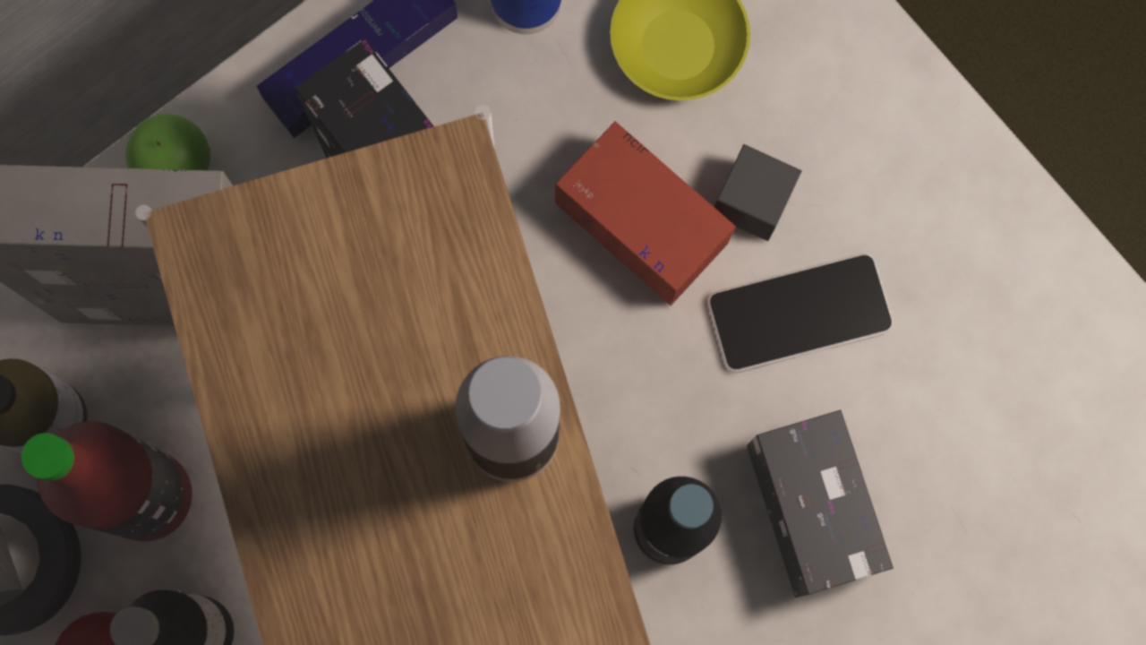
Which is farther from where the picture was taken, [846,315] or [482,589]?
[846,315]

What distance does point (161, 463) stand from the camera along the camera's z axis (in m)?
1.36

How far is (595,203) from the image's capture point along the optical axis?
1.45m

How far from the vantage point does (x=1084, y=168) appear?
2363 millimetres

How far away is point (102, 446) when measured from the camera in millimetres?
1250

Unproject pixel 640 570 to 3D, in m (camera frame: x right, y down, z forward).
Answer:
(0.056, 0.204, 1.457)

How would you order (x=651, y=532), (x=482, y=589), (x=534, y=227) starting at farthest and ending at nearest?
(x=534, y=227) → (x=651, y=532) → (x=482, y=589)

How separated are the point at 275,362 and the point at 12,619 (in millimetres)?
637

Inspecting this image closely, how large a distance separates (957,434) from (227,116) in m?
0.68

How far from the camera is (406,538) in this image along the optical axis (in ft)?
2.87

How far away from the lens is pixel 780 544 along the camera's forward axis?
4.754 ft

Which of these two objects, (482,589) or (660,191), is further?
(660,191)

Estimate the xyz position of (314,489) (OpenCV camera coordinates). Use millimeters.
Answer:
(-128, 83, 877)

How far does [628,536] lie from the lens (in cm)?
146.2

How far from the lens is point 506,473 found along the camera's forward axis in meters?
0.84

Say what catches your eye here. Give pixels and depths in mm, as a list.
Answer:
- box (373, 22): 1502 mm
- bottle (677, 520): 1235 mm

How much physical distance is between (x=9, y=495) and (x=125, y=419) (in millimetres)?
112

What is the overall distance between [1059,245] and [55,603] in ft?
2.91
